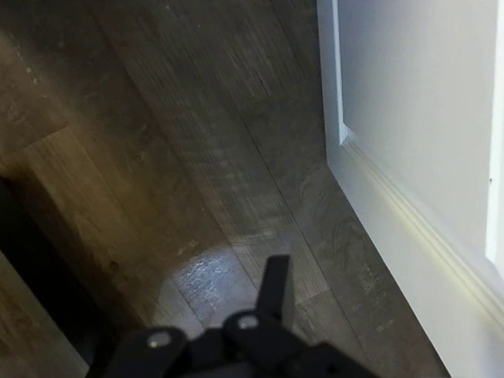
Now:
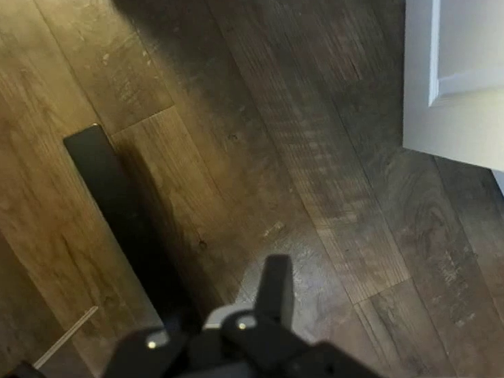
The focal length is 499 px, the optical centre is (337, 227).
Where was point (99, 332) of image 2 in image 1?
[13, 352]
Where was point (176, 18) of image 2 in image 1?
[61, 31]
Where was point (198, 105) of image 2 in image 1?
[95, 124]
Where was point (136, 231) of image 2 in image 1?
[36, 263]
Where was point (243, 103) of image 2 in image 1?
[144, 121]
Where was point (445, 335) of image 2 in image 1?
[365, 340]
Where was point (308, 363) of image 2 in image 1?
on the gripper
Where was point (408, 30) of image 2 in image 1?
[317, 44]
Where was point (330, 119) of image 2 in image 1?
[239, 137]
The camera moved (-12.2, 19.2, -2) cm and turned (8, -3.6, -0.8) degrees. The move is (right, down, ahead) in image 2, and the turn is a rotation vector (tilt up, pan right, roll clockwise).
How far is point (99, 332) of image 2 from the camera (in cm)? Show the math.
Match in image 1: (13, 352)
Lens distortion: small
Corrected for the turn = (13, 352) rotated by (-8, 3.6, 0.8) degrees = (41, 418)
Disparity in y = 418 − 332 = 86 px
Pixels from centre = 418 − 227 = 191 px
Depth = (focal length × move down − pixels from centre × move ahead) ÷ disparity = (499 × 19.2 − 191 × (-2)) ÷ 86 = (9580.8 − (-382)) ÷ 86 = 9962.8 ÷ 86 = 115.8 cm
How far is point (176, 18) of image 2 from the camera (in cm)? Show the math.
Match in image 1: (61, 31)
Lens distortion: small
Corrected for the turn = (61, 31) rotated by (-8, 3.6, 0.8) degrees = (113, 109)
Disparity in y = 109 − 18 = 91 px
Pixels from centre = 109 − 227 = -118 px
Depth = (focal length × move down − pixels from centre × move ahead) ÷ disparity = (499 × 19.2 − (-118) × (-2)) ÷ 91 = (9580.8 − 236) ÷ 91 = 9344.8 ÷ 91 = 102.7 cm
